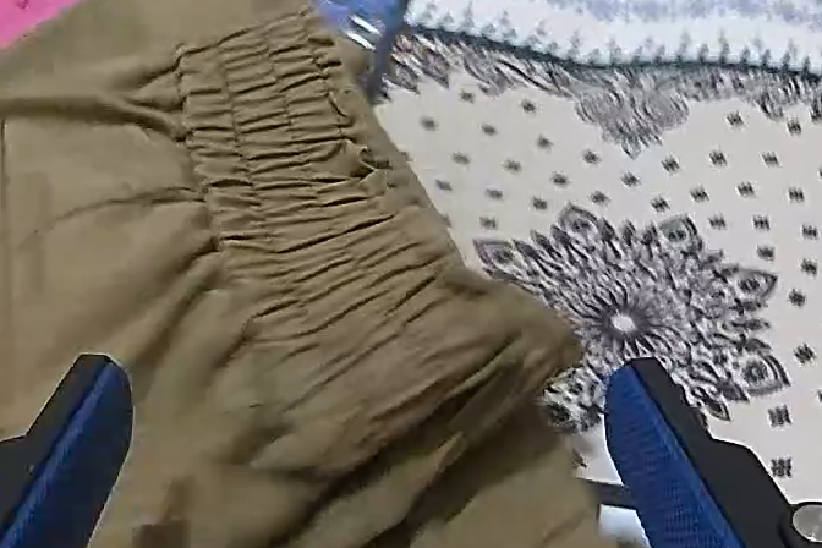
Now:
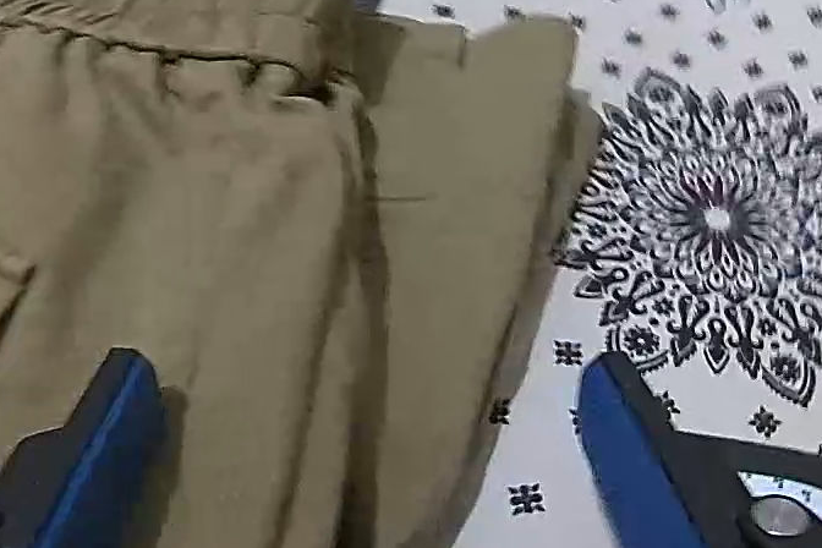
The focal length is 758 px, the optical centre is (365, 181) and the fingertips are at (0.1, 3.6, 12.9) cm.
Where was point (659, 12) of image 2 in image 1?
[583, 158]
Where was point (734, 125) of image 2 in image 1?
[640, 249]
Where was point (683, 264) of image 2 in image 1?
[592, 357]
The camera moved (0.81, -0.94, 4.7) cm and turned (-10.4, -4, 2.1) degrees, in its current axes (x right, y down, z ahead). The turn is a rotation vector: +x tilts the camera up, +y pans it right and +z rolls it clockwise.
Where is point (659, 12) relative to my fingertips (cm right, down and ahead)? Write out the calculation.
Match in image 1: (583, 158)
Lens distortion: too large to triangulate
Depth ≈ 23.3 cm
Right of the camera ≈ 9.8 cm
Down from the camera ≈ -5.6 cm
From the fingertips = (right, down, depth) − fingertips = (9.8, -5.6, 23.3) − (0.1, 3.6, 12.9) = (9.7, -9.2, 10.4) cm
Between the fingers? no
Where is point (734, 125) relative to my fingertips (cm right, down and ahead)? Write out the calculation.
Match in image 1: (640, 249)
Lens distortion: too large to triangulate
Depth ≈ 19.9 cm
Right of the camera ≈ 10.6 cm
Down from the camera ≈ -1.6 cm
From the fingertips = (right, down, depth) − fingertips = (10.6, -1.6, 19.9) − (0.1, 3.6, 12.9) = (10.5, -5.2, 7.0) cm
Between the fingers? no
